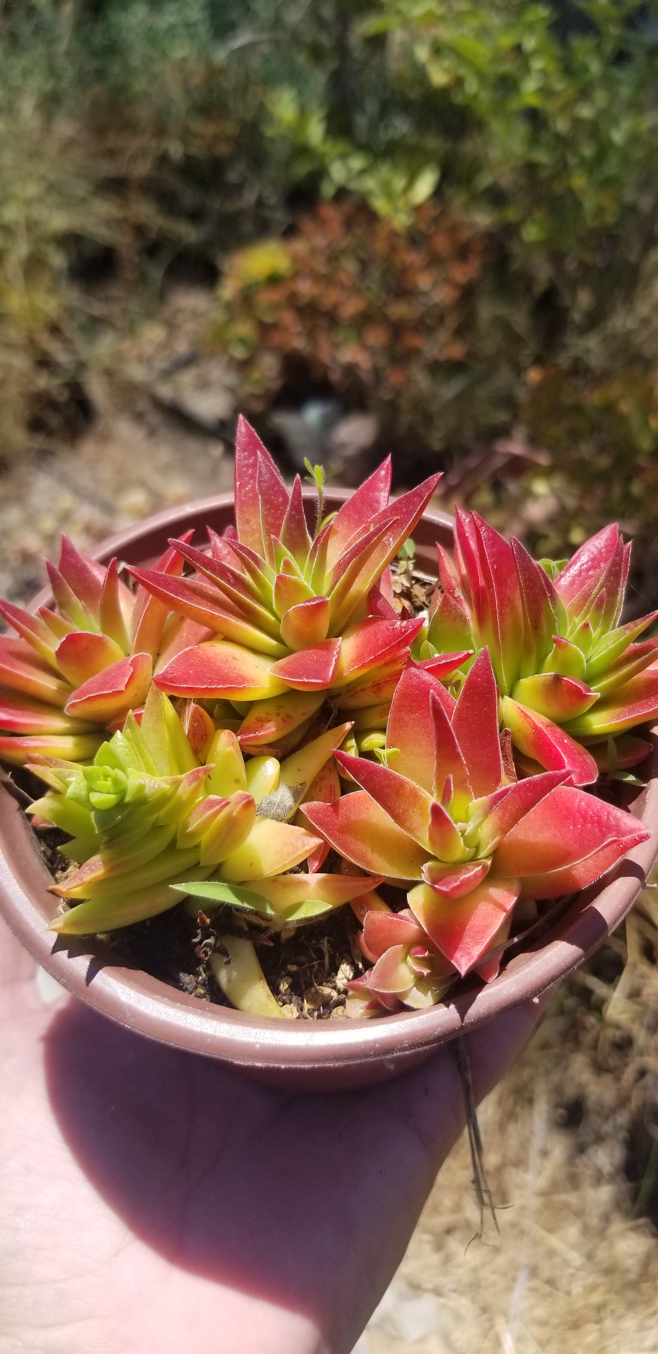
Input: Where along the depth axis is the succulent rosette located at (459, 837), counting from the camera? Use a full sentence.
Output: Looking through the camera, the succulent rosette located at (459, 837) is about 7.7 in away.
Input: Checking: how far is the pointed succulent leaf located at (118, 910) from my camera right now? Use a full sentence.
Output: The range from the camera to the pointed succulent leaf located at (118, 910) is 8.3 in.
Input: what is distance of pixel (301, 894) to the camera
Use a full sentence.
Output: The image puts pixel (301, 894) at a depth of 8.4 in.
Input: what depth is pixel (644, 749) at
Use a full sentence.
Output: The range from the camera to pixel (644, 749) is 9.1 in.
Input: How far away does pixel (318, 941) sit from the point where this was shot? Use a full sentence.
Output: The distance from the camera to pixel (318, 941) is 9.1 in.
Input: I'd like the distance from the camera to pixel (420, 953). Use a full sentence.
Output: The camera depth at pixel (420, 953) is 8.0 in.
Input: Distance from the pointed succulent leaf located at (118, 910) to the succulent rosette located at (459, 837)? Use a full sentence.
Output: In the real scene, the succulent rosette located at (459, 837) and the pointed succulent leaf located at (118, 910) are separated by 2.9 in, point to point.
